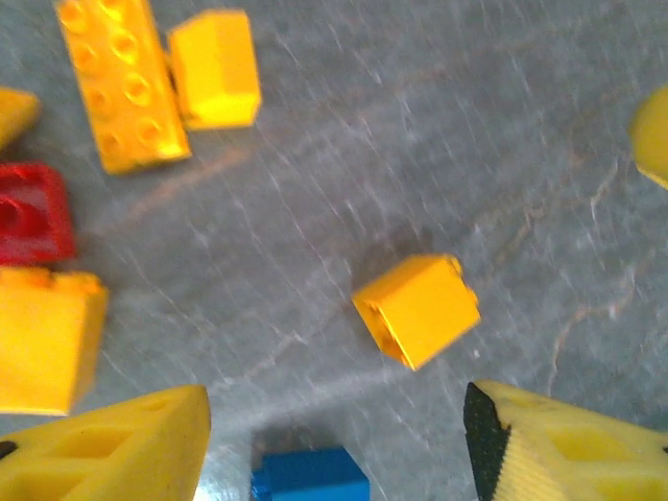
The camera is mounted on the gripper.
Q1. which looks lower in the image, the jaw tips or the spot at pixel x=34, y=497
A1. the spot at pixel x=34, y=497

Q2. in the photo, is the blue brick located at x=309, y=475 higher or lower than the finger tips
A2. lower

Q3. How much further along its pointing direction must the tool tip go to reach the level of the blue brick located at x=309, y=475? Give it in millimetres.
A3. 39mm

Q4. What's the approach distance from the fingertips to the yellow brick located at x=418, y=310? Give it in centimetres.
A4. 7.1cm

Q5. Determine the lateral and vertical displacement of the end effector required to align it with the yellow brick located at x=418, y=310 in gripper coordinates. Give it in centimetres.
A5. right 3.4cm, down 2.2cm

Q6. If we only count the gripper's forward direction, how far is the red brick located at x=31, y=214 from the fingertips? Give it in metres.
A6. 0.058m

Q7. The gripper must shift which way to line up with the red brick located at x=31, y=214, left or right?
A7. left

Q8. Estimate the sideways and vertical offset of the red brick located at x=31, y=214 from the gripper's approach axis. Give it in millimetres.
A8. left 102mm, up 24mm

